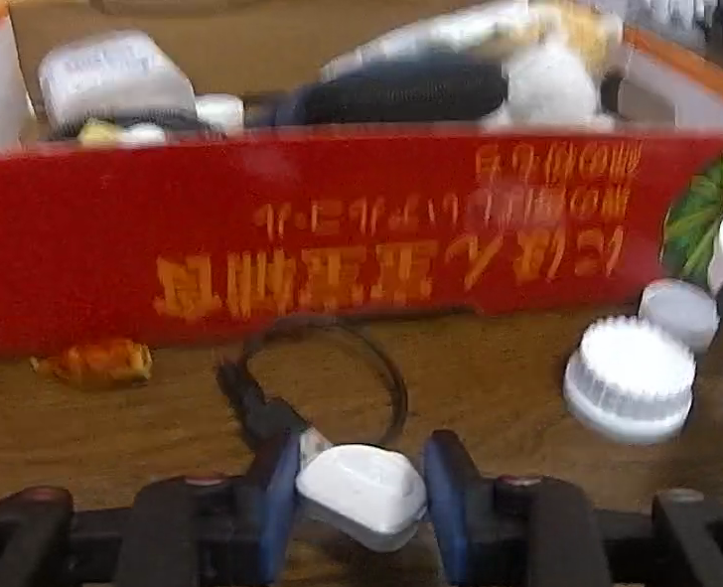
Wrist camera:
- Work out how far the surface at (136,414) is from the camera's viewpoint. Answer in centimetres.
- Depth: 20.2 centimetres.
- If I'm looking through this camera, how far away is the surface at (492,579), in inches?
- Maybe 3.9 inches.
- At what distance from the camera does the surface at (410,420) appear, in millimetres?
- Maybe 207 millimetres.
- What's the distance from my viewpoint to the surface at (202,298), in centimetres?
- That's 21.6 centimetres.
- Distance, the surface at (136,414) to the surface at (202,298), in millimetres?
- My estimate is 40 millimetres.
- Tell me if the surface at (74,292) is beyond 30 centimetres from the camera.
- no
